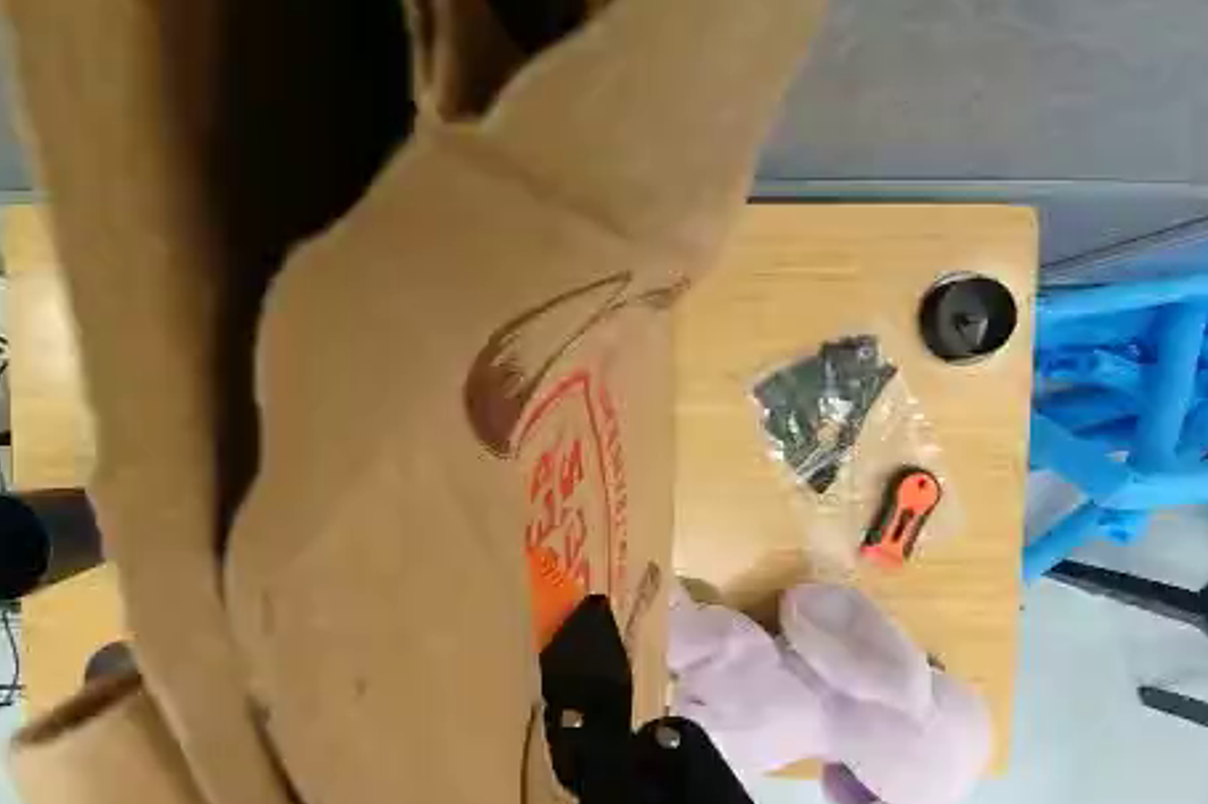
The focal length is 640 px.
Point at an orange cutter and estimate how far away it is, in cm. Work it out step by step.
Location: (914, 492)
Edge pixels: (879, 563), (925, 471)
Size in the image = √((925 - 879)² + (563 - 471)²) = 103 px
Actual size ≈ 10.4 cm
Depth = focal length × actual size / size in the image = 640 × 10.4 / 103 = 64.6 cm
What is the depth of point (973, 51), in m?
0.432
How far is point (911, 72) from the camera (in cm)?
46.2
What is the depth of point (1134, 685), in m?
1.364
